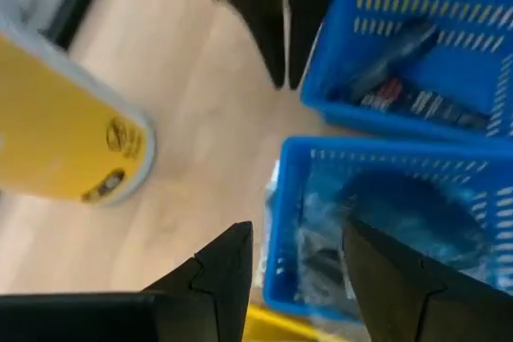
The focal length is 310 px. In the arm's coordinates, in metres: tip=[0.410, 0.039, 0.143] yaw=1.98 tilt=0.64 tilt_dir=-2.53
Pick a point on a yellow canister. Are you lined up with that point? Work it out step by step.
Yellow canister: pixel (59, 142)
Going straight down, the gripper lands at: (308, 247)
Offset right in the picture ≈ -0.149 m
Offset up in the picture ≈ 0.060 m
Picture right, in the arm's axes = (cos(yaw), sin(yaw)) = (cos(1.98), sin(1.98)) = (-0.398, 0.917)
Picture up, in the arm's axes = (-sin(yaw), cos(yaw)) = (-0.917, -0.398)
Move = offset right × picture right + offset up × picture up = -0.149 × (-0.398, 0.917) + 0.060 × (-0.917, -0.398) = (0.004, -0.161) m
Target = tip + move = (0.410, 0.039) + (0.004, -0.161) = (0.414, -0.122) m
Distance to move = √(0.004² + (-0.161)²) = 0.161 m
Lined up (within 0.02 m)? 0.161 ≥ 0.02, so no
